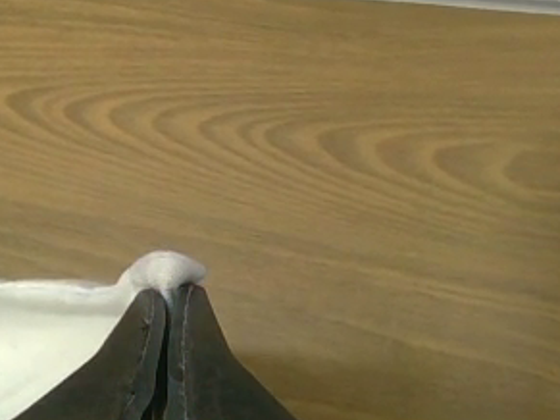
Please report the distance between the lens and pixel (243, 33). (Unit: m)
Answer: 0.303 meters
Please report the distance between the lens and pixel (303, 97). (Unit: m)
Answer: 0.288 meters
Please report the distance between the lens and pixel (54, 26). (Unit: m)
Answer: 0.324 meters
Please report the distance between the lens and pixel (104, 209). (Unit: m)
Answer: 0.290 meters
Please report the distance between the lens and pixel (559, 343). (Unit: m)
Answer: 0.243 meters
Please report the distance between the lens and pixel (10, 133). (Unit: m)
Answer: 0.311 meters
